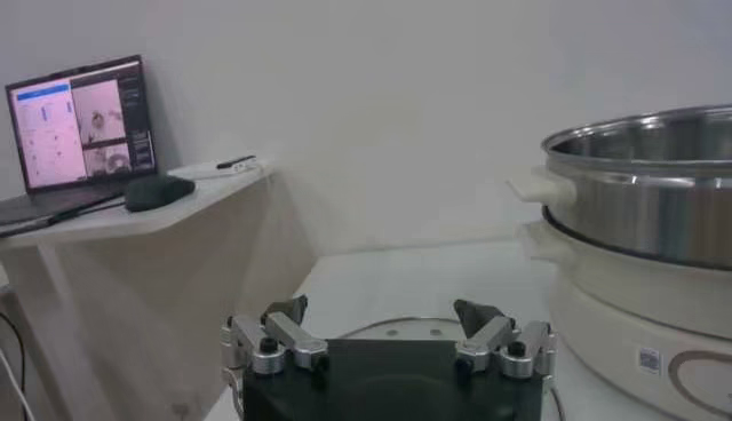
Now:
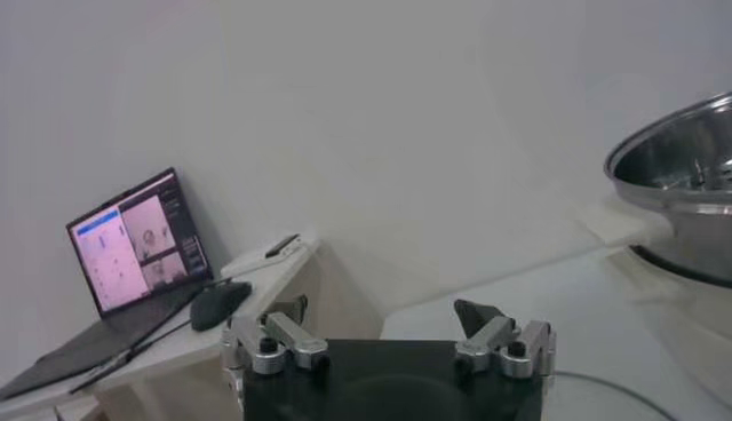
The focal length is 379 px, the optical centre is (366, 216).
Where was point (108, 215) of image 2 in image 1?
[56, 87]
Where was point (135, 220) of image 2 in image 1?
[86, 100]
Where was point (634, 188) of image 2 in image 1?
[559, 156]
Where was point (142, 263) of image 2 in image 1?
[85, 147]
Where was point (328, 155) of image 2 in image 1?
[303, 85]
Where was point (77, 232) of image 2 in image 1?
[17, 97]
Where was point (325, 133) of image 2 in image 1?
[305, 62]
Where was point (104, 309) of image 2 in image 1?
[32, 185]
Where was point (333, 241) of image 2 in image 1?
[287, 173]
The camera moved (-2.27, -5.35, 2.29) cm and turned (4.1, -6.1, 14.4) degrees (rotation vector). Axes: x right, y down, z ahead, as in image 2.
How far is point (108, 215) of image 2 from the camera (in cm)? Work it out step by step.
Same point in image 1: (56, 87)
Lens distortion: small
Corrected for the turn = (56, 87) rotated by (-4.1, 6.1, -14.4) degrees = (105, 193)
Shift in y = 193 − 215 = -22 px
Pixels from centre = 193 − 216 = -23 px
Depth = (focal length × move down − pixels from centre × move ahead) ÷ shift = (379 × (-5.35) − (-23) × 2.29) ÷ (-22) = (-2027.65 − (-52.67)) ÷ (-22) = -1974.98 ÷ (-22) = 89.8 cm
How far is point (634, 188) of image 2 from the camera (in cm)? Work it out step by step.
Same point in image 1: (559, 156)
Lens distortion: small
Corrected for the turn = (559, 156) rotated by (-4.1, 6.1, -14.4) degrees = (590, 127)
Shift in y = 127 − 188 = -61 px
Pixels from centre = 127 − 216 = -89 px
Depth = (focal length × move down − pixels from centre × move ahead) ÷ shift = (379 × (-5.35) − (-89) × 2.29) ÷ (-61) = (-2027.65 − (-203.81)) ÷ (-61) = -1823.84 ÷ (-61) = 29.9 cm
